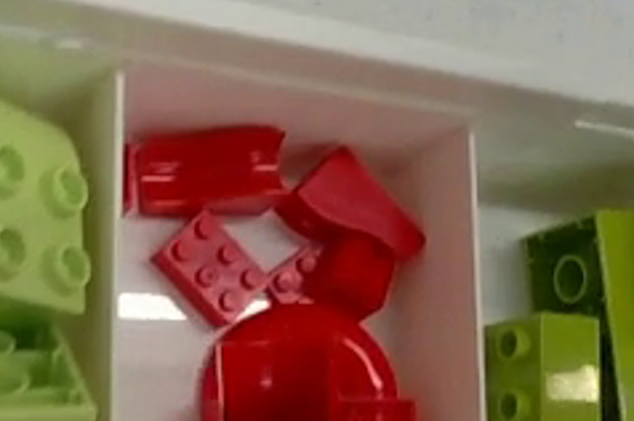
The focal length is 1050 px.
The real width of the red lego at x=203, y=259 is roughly 2.2 centimetres.
